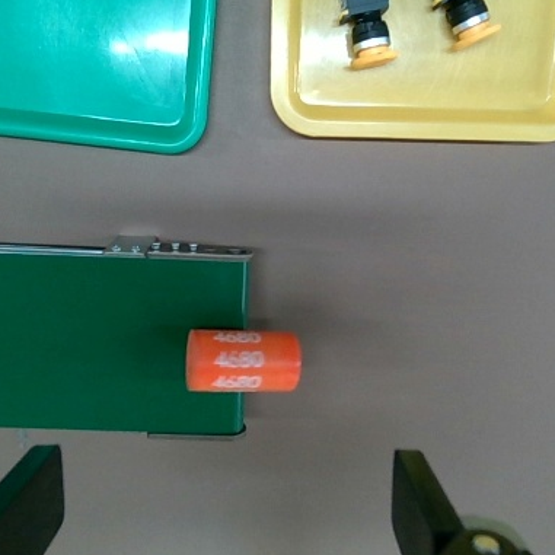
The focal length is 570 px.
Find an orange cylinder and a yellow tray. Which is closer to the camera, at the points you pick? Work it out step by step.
Orange cylinder: pixel (226, 359), depth: about 42.3 cm
Yellow tray: pixel (523, 88), depth: about 47.6 cm
Compare the depths: 42.3 < 47.6
Closer to the camera: orange cylinder
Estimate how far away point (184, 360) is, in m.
0.456
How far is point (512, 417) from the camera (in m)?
0.552
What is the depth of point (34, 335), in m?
0.444
